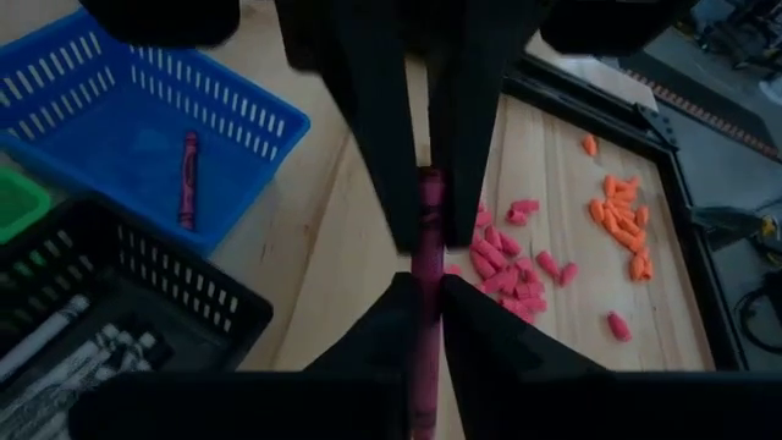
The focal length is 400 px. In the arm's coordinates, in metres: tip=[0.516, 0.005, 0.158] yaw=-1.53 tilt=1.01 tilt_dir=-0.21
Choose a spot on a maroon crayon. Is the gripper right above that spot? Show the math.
Maroon crayon: at (428, 307)
Where the gripper would land: (432, 289)
Gap right in the image ~ -0.003 m
Gap up in the image ~ -0.007 m
Image right, in the arm's axes = (cos(yaw), sin(yaw)) = (cos(-1.53), sin(-1.53)) = (0.041, -0.999)
Image up, in the arm's axes = (-sin(yaw), cos(yaw)) = (0.999, 0.041)
Move = gap right * image right + gap up * image up = -0.003 * (0.041, -0.999) + (-0.007) * (0.999, 0.041) = (-0.007, 0.003) m
Goal = tip + move = (0.516, 0.005) + (-0.007, 0.003) = (0.509, 0.008) m
Distance to move = sqrt((-0.007)**2 + 0.003**2) = 0.008 m
Lined up (within 0.02 m)? 0.008 < 0.02, so yes
